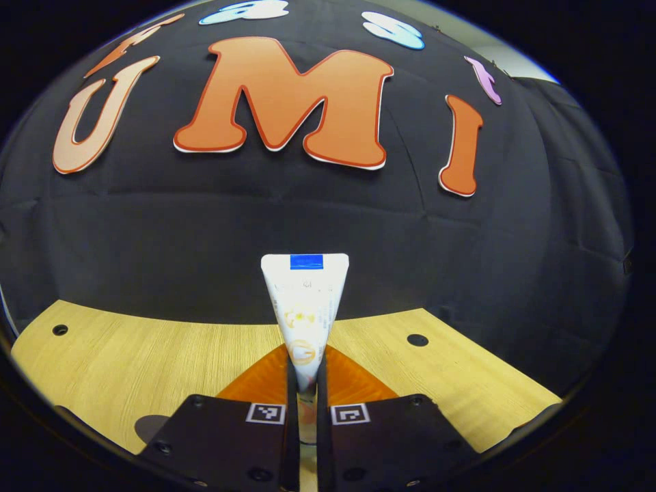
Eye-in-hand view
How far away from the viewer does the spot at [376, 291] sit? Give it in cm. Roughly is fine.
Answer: Close to 52 cm.
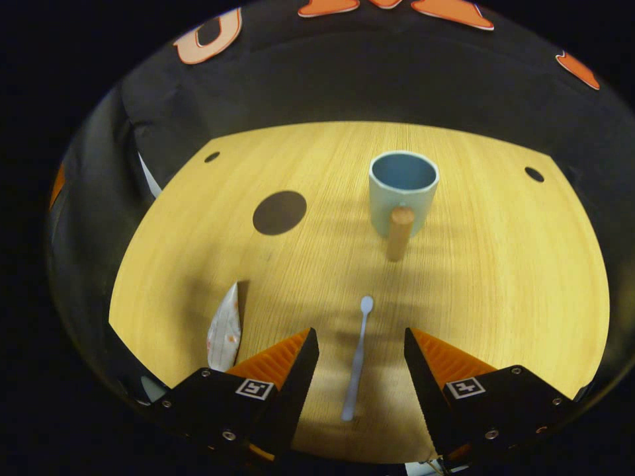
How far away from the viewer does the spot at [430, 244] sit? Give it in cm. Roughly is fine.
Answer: Close to 24 cm.
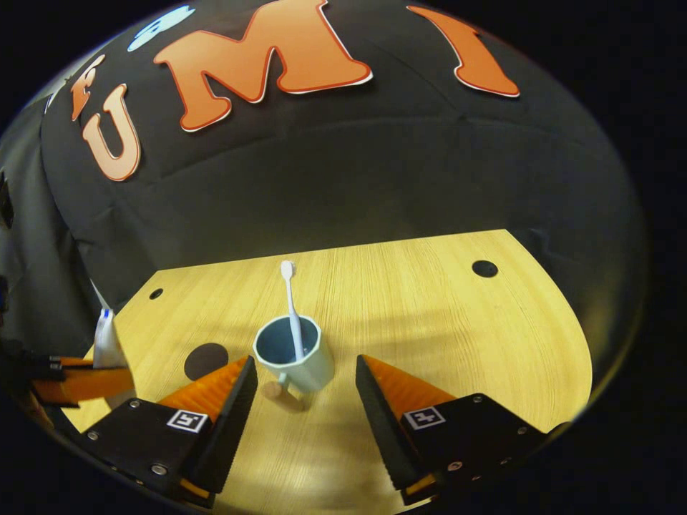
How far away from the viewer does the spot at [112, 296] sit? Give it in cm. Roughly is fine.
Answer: Close to 53 cm.
